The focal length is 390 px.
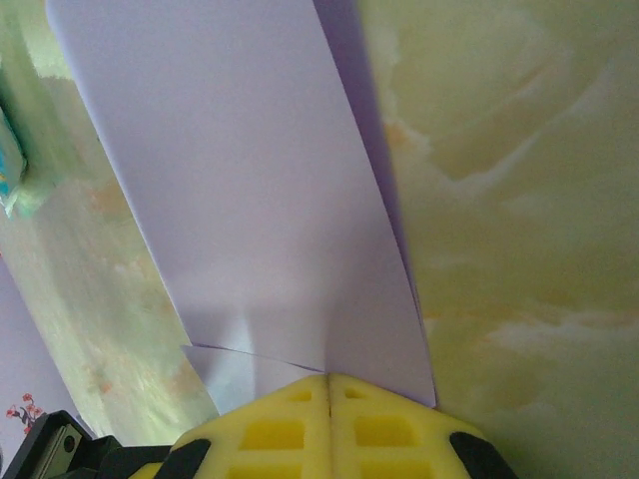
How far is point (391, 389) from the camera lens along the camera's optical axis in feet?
0.26

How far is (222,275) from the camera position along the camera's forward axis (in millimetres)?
112

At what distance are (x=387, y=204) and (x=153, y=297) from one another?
0.13 m

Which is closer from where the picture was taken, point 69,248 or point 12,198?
point 69,248

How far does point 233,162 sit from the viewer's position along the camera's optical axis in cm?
8.8

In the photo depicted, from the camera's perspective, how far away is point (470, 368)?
6.5 centimetres

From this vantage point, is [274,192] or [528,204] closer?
[528,204]

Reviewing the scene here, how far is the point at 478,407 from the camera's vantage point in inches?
2.62

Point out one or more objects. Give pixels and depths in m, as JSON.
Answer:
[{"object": "teal-and-white packet", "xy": [10, 170], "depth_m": 0.206}]

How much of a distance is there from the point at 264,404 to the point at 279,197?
42 mm

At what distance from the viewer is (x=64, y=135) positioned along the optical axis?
16.7cm

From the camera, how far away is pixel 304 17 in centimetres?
6.1

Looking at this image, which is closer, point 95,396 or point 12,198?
point 12,198

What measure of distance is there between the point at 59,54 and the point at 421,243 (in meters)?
0.15

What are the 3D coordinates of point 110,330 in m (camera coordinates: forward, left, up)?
(0.242, 0.133, -0.057)

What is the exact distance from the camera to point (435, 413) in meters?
0.07

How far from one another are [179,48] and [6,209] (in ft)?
0.96

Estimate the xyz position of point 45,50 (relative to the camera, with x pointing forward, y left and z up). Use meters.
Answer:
(0.146, 0.105, 0.072)
